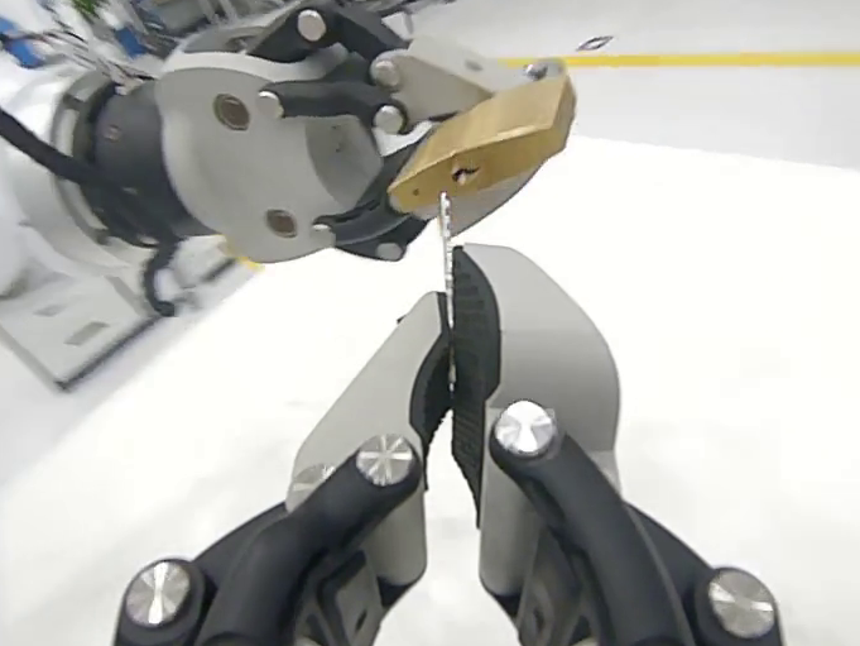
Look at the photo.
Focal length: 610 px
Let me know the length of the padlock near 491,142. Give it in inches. Approximately 2.1 inches.
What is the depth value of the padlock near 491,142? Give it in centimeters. Approximately 15.1 centimeters.
